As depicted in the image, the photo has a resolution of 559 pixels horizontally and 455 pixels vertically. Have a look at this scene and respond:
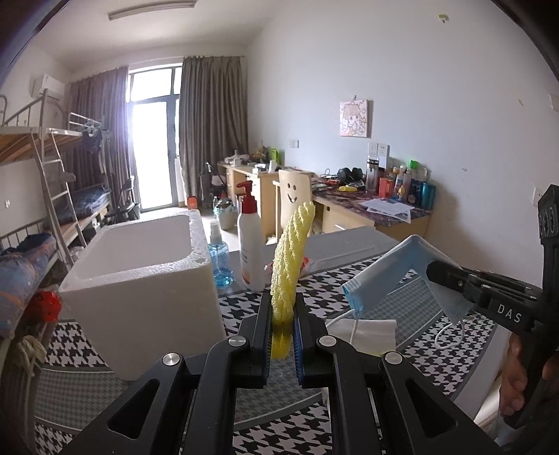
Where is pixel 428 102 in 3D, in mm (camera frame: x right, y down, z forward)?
(844, -808, 811)

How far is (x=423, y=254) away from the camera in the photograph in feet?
0.540

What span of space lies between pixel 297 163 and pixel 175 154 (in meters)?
2.276

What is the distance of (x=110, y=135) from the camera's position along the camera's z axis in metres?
2.245

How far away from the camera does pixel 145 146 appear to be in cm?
282.3

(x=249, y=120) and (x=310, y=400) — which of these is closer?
(x=310, y=400)

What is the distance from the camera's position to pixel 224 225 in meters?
2.563

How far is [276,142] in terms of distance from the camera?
2.543 m

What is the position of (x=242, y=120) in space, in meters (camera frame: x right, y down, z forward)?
(-0.666, -2.134, 3.259)

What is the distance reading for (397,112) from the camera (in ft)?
3.386

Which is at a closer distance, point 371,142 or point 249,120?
point 371,142

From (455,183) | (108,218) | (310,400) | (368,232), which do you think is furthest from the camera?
(108,218)

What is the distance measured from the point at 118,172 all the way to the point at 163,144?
908 millimetres

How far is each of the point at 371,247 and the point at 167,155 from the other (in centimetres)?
366.6

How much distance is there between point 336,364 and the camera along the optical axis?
6.4 cm

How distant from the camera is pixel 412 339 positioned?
0.898 feet

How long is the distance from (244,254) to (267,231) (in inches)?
65.40

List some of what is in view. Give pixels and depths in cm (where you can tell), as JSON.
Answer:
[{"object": "white pump bottle", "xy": [250, 252], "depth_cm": 35.8}, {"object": "yellow foam net sleeve", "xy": [290, 259]}, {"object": "open white foam box", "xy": [140, 280], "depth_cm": 15.2}, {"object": "blue spray bottle", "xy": [219, 259], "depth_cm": 37.9}]
